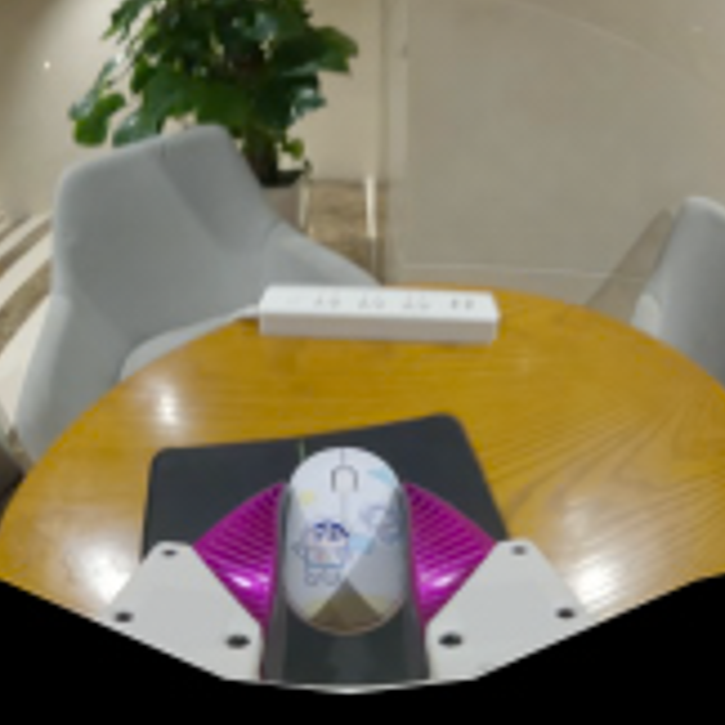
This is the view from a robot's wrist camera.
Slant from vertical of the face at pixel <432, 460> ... 89 degrees
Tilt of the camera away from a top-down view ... 48 degrees
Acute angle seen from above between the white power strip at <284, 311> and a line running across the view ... 1 degree
